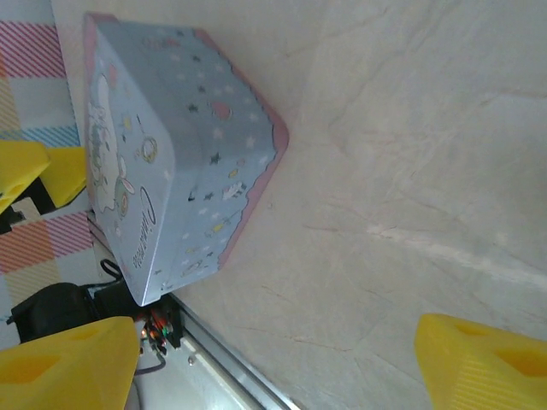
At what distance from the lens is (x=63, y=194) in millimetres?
298

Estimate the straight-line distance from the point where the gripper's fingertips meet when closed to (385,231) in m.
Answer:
0.094

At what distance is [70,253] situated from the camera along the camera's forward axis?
0.702 meters

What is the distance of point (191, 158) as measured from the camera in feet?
0.526

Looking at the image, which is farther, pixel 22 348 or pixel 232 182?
pixel 232 182

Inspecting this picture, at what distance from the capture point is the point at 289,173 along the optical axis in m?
0.207

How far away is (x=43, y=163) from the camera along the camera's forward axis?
214 millimetres

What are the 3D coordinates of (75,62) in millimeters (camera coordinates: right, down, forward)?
(-289, -214, 496)

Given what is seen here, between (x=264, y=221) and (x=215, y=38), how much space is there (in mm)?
131

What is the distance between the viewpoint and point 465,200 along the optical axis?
133 millimetres

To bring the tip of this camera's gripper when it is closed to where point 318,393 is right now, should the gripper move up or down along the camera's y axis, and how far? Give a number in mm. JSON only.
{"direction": "down", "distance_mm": 99}

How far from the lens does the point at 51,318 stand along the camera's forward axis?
38.5 centimetres

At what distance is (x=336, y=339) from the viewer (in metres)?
0.210

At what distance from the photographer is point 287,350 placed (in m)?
0.255

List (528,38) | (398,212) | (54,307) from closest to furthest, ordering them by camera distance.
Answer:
(528,38) < (398,212) < (54,307)

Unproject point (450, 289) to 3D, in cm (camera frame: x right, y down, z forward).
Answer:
(8.0, 3.7, 14.7)

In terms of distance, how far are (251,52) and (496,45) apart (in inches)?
5.25

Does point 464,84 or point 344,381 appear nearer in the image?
point 464,84

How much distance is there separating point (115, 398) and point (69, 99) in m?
0.700

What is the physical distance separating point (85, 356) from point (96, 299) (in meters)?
0.416

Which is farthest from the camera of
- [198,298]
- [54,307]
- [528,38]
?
[54,307]

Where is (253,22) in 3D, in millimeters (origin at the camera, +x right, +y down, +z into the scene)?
(-10, -109, 198)

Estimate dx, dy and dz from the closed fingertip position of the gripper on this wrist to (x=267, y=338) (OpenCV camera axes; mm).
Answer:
(-3, 73, 180)

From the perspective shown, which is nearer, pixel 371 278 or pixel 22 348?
pixel 22 348

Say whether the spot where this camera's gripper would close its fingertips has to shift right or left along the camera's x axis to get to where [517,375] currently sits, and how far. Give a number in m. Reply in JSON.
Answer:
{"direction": "right", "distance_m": 0.045}

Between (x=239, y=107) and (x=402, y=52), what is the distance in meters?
0.090

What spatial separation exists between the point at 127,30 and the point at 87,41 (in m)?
0.029
